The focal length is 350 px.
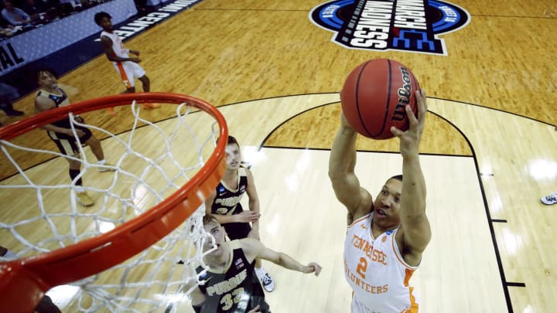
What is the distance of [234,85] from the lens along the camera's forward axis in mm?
6375

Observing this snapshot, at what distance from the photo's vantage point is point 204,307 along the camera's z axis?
6.91 ft

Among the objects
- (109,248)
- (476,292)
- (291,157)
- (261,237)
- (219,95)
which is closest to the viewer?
(109,248)

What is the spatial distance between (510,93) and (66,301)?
262 inches

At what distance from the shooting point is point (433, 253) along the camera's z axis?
125 inches

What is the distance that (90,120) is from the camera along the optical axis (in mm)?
5562

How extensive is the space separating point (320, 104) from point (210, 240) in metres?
4.01

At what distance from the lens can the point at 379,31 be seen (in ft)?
27.3

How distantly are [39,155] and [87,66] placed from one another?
3.34 metres

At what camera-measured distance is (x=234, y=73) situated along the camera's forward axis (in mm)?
6809

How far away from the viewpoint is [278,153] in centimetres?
459

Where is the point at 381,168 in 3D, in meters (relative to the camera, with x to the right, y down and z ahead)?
(1.24, 0.15, 4.18)

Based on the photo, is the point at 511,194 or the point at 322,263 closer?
the point at 322,263

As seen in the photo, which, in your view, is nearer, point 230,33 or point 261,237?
point 261,237

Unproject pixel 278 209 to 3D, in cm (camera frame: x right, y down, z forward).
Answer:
(0, 57, 376)

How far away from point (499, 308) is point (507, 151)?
242cm

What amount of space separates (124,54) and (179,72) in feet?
4.90

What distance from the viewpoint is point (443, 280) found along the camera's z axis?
2.96 metres

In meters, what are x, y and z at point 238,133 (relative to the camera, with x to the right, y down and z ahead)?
(-0.57, -0.33, 4.99)

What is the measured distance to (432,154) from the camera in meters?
4.42

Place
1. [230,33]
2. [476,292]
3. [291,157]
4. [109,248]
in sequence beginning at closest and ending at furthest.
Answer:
[109,248]
[476,292]
[291,157]
[230,33]

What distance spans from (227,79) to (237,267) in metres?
5.05

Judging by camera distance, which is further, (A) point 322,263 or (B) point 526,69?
(B) point 526,69
